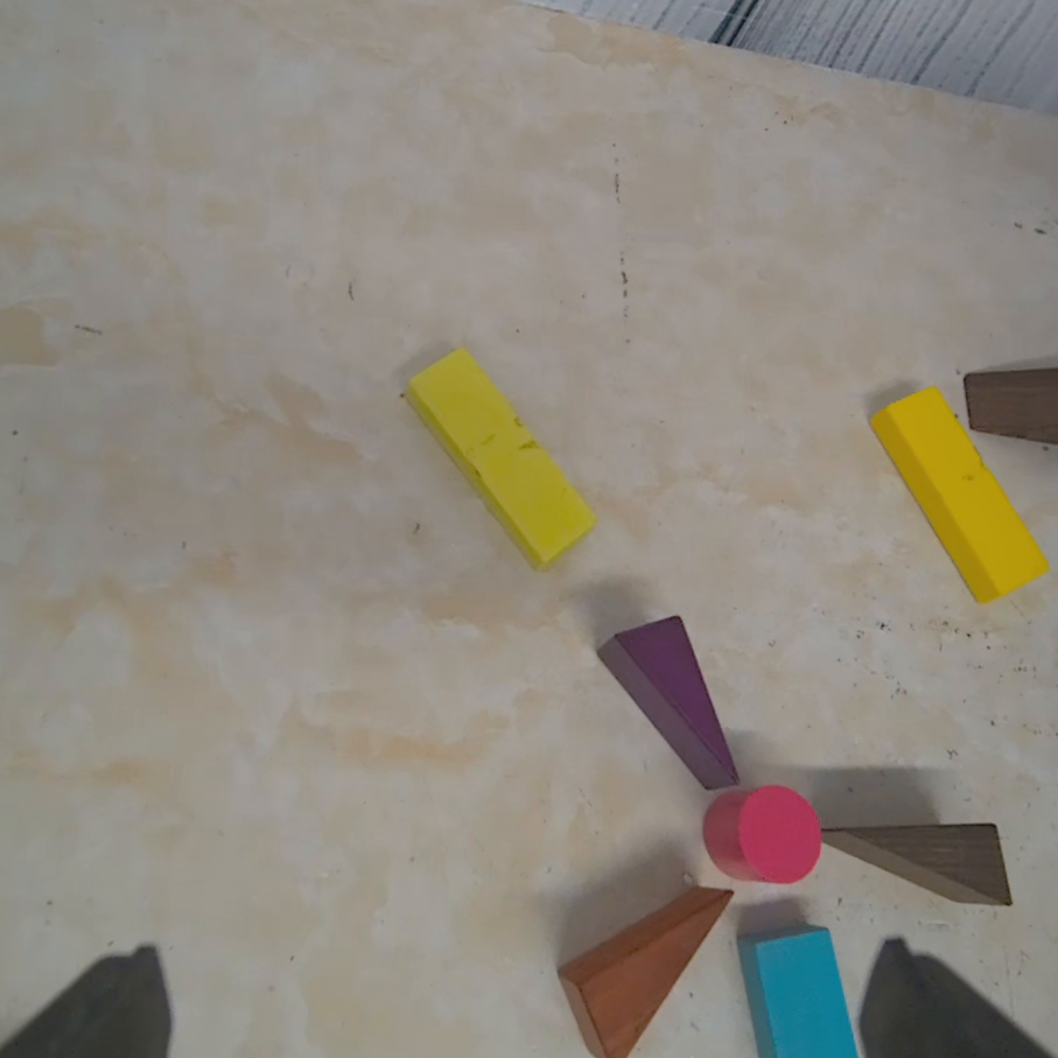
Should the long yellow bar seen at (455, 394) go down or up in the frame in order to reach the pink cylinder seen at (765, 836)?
down
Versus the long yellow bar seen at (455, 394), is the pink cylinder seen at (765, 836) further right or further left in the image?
right
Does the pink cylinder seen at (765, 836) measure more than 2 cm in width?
yep
